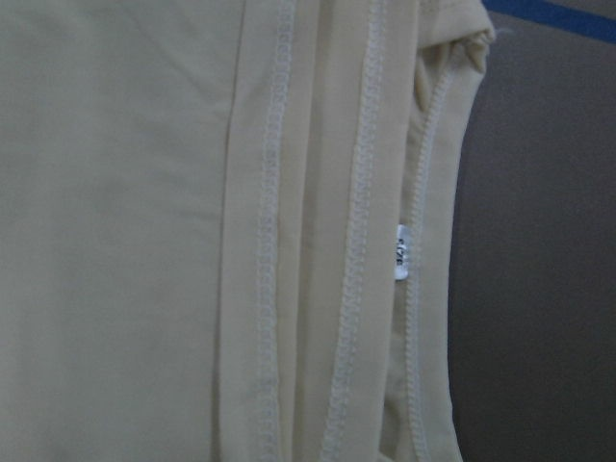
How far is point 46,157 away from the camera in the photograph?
147 mm

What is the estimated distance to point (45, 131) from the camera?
0.15 metres

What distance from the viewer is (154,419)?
0.14 m

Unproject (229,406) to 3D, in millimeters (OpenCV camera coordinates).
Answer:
(-26, 58, 146)

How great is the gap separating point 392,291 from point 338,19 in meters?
0.10

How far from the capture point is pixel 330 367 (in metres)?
0.15

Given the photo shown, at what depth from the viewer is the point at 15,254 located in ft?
0.47

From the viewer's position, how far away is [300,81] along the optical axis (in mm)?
161

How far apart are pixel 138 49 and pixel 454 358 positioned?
0.517 ft

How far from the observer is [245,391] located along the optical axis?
5.83 inches

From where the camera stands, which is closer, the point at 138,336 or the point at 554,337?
the point at 138,336

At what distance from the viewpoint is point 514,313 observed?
0.548ft

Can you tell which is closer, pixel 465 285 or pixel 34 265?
pixel 34 265

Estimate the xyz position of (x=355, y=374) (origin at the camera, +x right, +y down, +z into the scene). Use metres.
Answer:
(0.016, 0.051, 0.155)

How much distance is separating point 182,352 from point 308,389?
4.4cm

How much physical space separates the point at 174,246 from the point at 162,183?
0.02 m

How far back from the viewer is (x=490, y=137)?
0.565 feet

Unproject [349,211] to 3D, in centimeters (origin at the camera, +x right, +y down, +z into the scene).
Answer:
(1.5, -0.7, 16.1)

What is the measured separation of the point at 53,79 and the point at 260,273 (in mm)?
95
